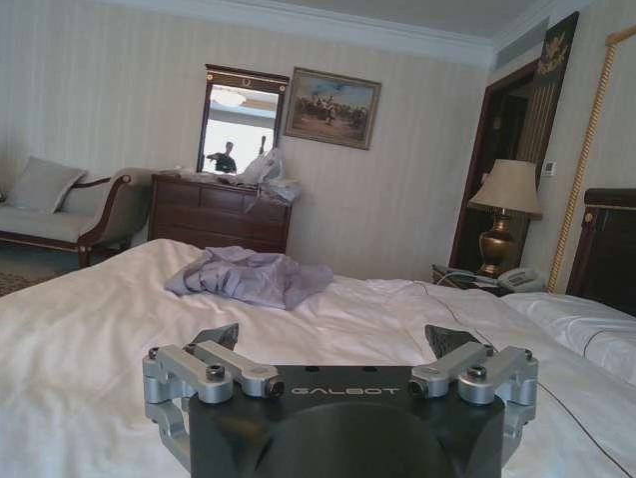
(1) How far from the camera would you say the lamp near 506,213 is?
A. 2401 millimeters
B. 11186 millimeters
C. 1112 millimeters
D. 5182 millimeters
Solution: A.
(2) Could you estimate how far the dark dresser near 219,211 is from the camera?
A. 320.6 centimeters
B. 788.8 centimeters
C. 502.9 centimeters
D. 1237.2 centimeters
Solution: A.
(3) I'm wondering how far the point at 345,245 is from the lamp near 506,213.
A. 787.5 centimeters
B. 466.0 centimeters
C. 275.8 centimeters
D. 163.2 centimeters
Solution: D.
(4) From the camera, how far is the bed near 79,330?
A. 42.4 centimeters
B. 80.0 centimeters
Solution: B.
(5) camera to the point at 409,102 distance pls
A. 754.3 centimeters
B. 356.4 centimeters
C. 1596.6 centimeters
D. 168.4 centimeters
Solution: B.
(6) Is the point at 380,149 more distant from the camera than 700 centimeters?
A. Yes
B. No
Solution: B.
